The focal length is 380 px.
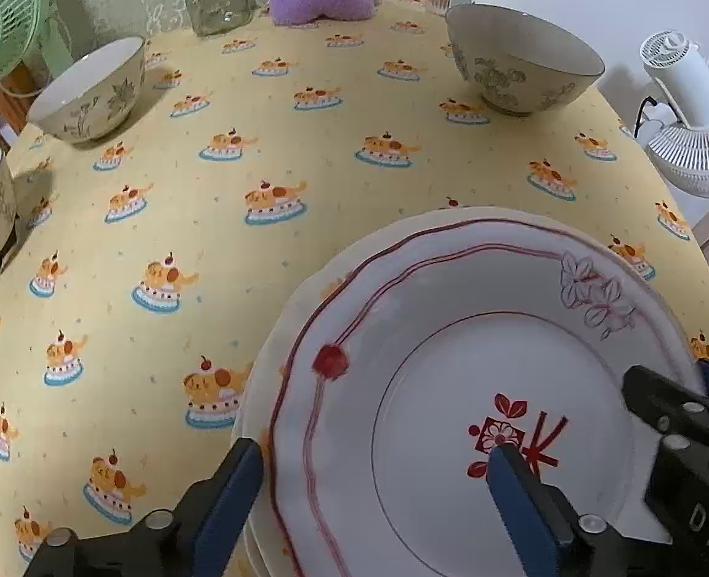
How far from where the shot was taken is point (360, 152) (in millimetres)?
241

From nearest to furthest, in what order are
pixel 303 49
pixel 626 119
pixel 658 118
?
1. pixel 303 49
2. pixel 658 118
3. pixel 626 119

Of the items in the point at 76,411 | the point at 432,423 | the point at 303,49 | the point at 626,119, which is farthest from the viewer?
the point at 626,119

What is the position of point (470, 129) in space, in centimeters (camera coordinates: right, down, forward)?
(8.3, -11.9, 25.3)

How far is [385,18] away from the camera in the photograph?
1.194 ft

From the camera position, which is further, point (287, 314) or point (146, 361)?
point (146, 361)

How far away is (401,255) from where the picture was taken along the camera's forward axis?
14.0cm

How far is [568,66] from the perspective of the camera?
23.8 cm

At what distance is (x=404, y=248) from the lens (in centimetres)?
14.2

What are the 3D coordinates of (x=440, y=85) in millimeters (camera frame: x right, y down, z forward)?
(70, -175, 284)

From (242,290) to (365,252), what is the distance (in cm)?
7.9

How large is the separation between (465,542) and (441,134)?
0.808 feet

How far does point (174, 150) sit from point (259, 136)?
0.07 meters

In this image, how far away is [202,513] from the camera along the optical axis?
0.236ft

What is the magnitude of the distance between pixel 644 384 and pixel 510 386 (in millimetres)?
56

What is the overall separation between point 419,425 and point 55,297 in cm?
24.4

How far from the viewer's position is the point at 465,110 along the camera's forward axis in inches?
10.49

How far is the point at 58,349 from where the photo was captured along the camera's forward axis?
0.596ft

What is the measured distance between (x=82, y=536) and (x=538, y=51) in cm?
46.6

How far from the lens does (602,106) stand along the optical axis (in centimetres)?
28.8

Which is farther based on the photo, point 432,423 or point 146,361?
point 146,361

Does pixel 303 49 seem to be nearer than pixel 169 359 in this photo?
No

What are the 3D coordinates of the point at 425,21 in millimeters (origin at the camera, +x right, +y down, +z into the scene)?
(76, -320, 361)
